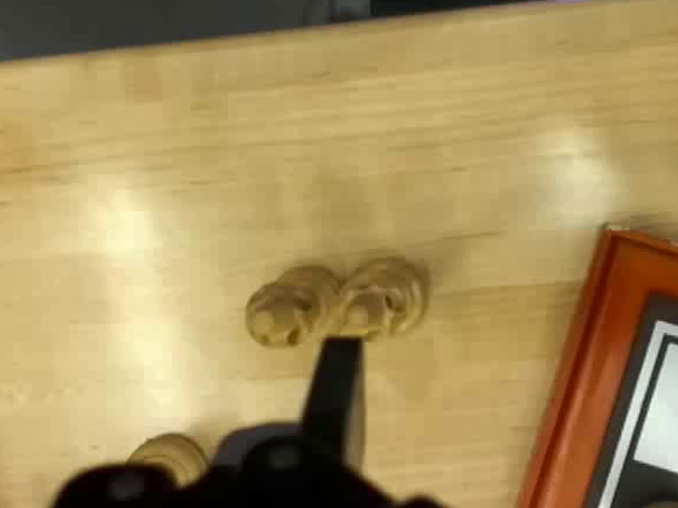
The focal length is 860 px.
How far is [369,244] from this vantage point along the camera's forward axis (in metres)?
0.309

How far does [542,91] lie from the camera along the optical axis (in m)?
0.296

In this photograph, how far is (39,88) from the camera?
334mm

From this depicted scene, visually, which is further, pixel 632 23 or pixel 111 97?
pixel 111 97

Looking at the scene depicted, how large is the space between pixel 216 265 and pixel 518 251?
11.0cm

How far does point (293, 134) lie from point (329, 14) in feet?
2.653

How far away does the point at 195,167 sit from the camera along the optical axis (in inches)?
12.68

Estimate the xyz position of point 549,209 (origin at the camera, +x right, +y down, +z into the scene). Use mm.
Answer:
(74, -16, 295)

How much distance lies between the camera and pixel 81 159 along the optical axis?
0.331m

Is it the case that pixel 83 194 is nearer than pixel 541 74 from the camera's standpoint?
No

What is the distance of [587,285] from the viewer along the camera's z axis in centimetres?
28.3

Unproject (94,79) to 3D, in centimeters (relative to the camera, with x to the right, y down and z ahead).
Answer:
(-8.8, -6.4, 33.0)

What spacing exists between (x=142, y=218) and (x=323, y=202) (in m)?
0.068

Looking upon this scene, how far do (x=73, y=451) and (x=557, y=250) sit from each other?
0.193 m

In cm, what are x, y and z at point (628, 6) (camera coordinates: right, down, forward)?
(10.0, -8.6, 29.0)

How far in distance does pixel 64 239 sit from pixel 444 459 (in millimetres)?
161

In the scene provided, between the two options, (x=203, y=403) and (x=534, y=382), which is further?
(x=203, y=403)

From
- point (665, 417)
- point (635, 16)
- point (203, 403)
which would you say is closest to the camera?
point (665, 417)

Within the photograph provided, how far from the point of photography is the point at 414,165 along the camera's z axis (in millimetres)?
306

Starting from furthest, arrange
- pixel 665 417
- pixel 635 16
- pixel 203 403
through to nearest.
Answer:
1. pixel 203 403
2. pixel 635 16
3. pixel 665 417

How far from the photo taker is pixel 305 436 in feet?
0.399

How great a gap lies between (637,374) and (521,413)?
4.6cm

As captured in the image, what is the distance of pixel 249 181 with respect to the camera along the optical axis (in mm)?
318
